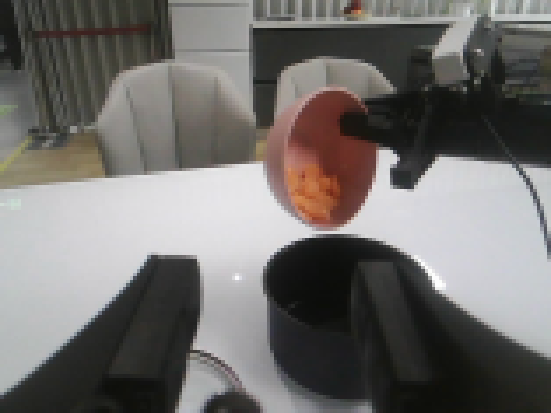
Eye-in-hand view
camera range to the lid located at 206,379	42.5 centimetres
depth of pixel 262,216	74.1 centimetres
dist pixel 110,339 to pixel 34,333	51.1 centimetres
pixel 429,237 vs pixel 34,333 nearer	Pixel 34,333
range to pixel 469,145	34.9 centimetres
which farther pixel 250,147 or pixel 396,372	Pixel 250,147
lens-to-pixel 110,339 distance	6.7 centimetres
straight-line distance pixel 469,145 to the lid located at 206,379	33.0 centimetres
